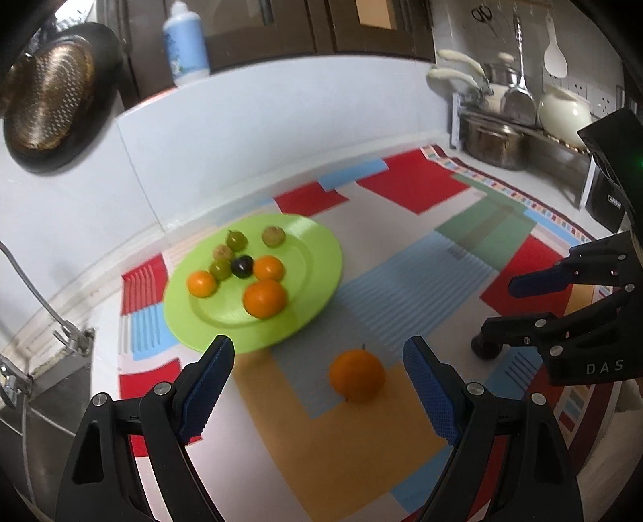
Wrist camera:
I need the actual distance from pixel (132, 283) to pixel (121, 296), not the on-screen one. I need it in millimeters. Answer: About 29 mm
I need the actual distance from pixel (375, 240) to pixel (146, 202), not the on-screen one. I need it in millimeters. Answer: About 338 mm
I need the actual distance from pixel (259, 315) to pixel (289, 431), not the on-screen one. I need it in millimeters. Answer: About 104 mm
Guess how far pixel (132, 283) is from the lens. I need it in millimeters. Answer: About 300 mm
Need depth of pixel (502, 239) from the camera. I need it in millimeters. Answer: About 269 mm
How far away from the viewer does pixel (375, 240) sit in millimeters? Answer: About 303 mm
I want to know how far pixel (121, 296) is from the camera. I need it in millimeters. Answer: About 281 mm
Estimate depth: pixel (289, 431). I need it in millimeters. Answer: About 157 mm
